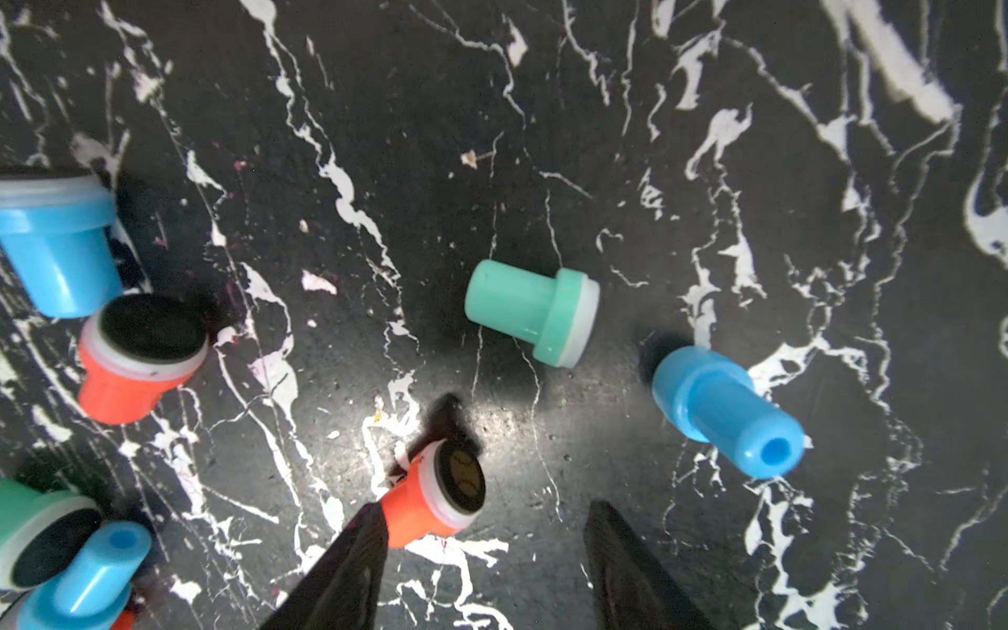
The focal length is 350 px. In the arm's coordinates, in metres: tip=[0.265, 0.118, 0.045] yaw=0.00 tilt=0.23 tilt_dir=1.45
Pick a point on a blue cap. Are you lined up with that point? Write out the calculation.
Blue cap: pixel (705, 395)
Going straight down, the gripper lands at: (489, 444)
Offset right in the image ≈ 0.063 m
Offset up in the image ≈ 0.027 m
Image right, in the arm's axes = (cos(yaw), sin(yaw)) = (cos(0.00), sin(0.00)) = (1.000, 0.000)
Image up, in the arm's axes = (-sin(yaw), cos(yaw)) = (0.000, 1.000)
Move = offset right * image right + offset up * image up = 0.063 * (1.000, 0.000) + 0.027 * (0.000, 1.000) = (0.063, 0.027) m
Goal = tip + move = (0.265, 0.118) + (0.063, 0.027) = (0.328, 0.145) m
Distance to move = sqrt(0.063^2 + 0.027^2) = 0.069 m
Lined up (within 0.02 m)? 0.069 >= 0.02, so no
